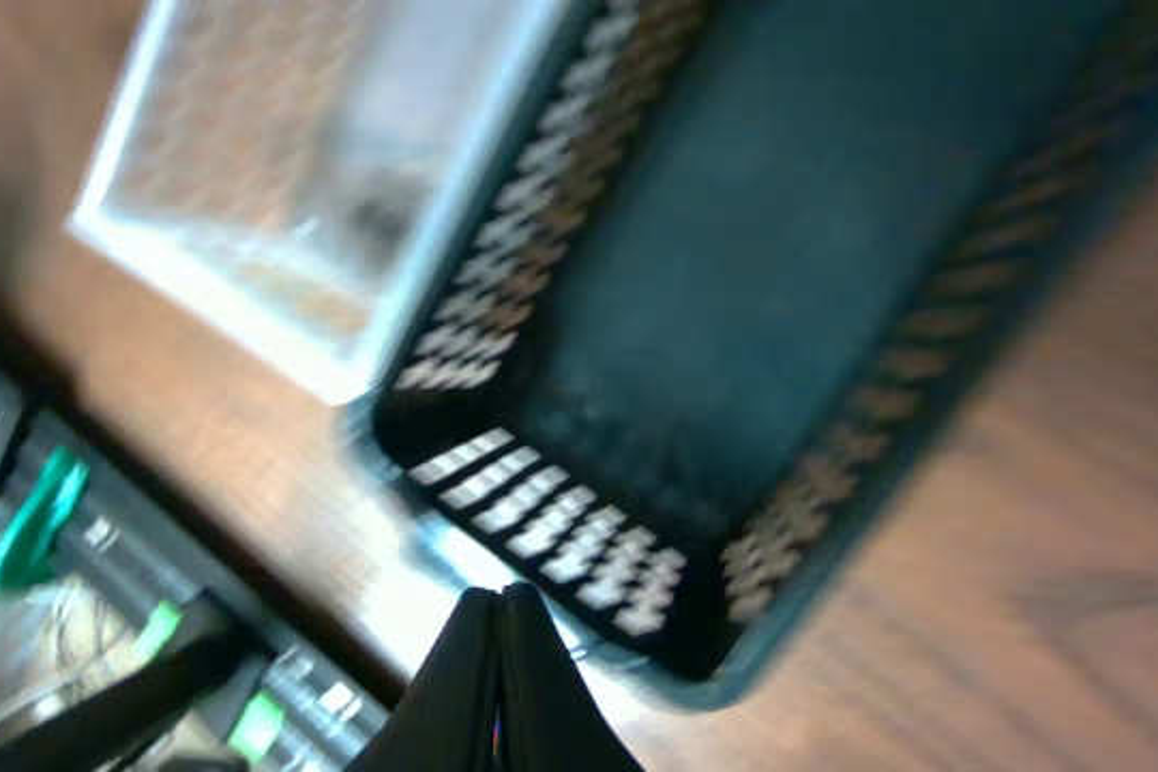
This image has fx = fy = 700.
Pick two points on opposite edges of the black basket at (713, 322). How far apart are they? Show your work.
Real span ≈ 12.6 cm
Edges: (550, 71), (969, 380)
Span in pixels = √((969 - 550)² + (380 - 71)²) = 521 px
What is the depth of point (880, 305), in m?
0.227
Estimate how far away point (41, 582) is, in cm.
33.7
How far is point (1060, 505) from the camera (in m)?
0.214
